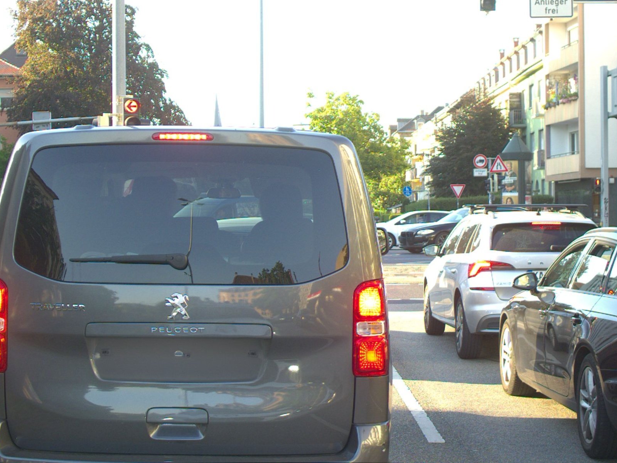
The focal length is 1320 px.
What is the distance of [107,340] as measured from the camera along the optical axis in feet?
18.0

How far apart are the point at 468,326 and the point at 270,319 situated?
8754 millimetres

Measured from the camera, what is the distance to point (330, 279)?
549cm

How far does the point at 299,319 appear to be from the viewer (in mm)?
5527

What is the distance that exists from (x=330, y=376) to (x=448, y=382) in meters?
6.65

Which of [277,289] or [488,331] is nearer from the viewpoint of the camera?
[277,289]

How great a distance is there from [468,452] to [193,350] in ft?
11.6

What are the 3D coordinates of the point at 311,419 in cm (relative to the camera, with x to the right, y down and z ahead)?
(1, 78, 552)

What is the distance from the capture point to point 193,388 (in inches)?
216

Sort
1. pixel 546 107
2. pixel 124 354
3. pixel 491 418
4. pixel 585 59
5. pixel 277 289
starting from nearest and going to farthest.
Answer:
pixel 124 354
pixel 277 289
pixel 491 418
pixel 585 59
pixel 546 107

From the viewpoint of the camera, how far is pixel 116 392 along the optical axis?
5.51m

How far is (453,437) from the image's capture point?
9.15 meters

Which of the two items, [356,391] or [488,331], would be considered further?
[488,331]

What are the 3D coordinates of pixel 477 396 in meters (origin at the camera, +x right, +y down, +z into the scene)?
(1.42, 1.37, 11.09)

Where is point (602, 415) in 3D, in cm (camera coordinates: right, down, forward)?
(178, 111, 803)

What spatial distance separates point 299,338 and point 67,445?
1.07 m

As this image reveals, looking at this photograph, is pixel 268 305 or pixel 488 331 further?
pixel 488 331

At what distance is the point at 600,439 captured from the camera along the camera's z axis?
8.21 meters

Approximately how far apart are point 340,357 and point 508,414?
197 inches

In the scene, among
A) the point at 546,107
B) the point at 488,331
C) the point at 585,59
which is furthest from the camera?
the point at 546,107

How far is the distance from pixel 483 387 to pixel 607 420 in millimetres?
3854

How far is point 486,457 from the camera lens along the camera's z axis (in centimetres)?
834

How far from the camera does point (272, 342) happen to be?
5485 millimetres
